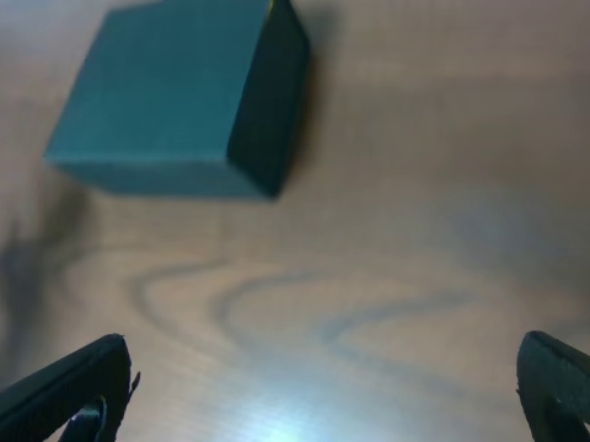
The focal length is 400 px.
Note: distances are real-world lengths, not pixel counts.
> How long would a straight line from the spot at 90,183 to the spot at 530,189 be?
I'd say 15.4in.
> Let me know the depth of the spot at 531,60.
It's 12.1in away.
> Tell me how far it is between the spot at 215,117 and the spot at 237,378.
Around 7.9in.
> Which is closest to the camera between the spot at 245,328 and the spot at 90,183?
Pretty sure it's the spot at 245,328.
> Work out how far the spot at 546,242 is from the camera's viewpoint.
Depth: 10.2in.
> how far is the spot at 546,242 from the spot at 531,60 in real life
Just about 6.0in.
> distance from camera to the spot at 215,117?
It's about 11.8in away.
